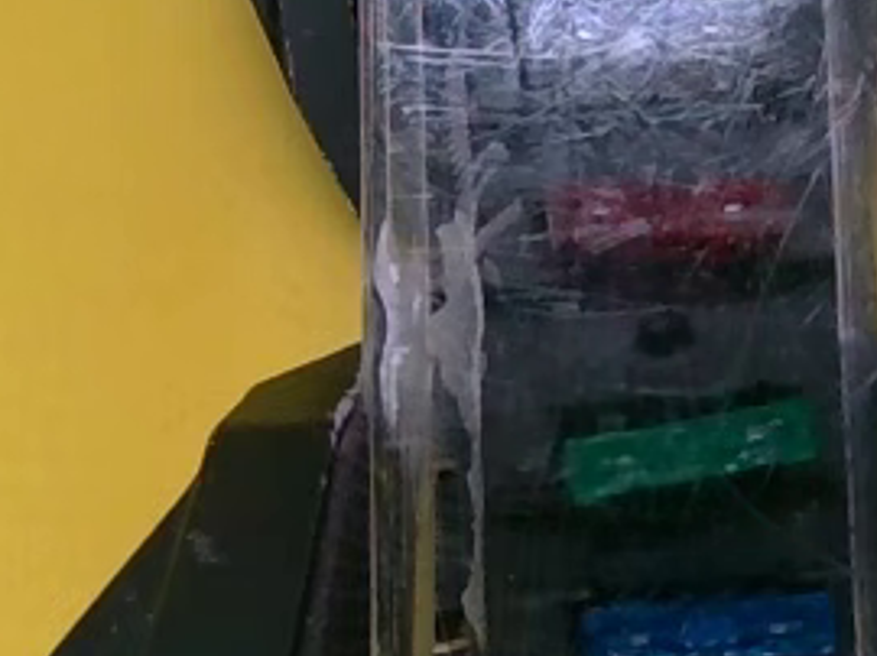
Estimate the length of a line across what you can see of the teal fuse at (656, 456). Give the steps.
Physical span ≈ 1.8 cm
Opposite edges: (562, 475), (814, 426)
Apparent span = sqrt((814 - 562)^2 + (475 - 426)^2) = 257 px
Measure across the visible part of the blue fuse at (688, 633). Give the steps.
Physical span ≈ 1.8 cm
Opposite edges: (579, 640), (835, 625)
Apparent span = sqrt((835 - 579)^2 + (640 - 625)^2) = 256 px
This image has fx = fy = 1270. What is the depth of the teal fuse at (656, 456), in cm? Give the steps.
Distance = focal length * physical span / apparent span = 1270 * 1.8 / 257 = 8.9 cm
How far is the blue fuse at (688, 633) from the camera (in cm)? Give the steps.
Distance = focal length * physical span / apparent span = 1270 * 1.8 / 256 = 8.9 cm
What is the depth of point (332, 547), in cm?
7.0
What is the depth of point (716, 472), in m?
0.090
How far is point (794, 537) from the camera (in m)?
0.090
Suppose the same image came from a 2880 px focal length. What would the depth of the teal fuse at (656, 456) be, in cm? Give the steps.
Distance = focal length * physical span / apparent span = 2880 * 1.8 / 257 = 20.2 cm
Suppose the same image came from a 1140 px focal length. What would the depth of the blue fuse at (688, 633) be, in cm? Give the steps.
Distance = focal length * physical span / apparent span = 1140 * 1.8 / 256 = 8.0 cm
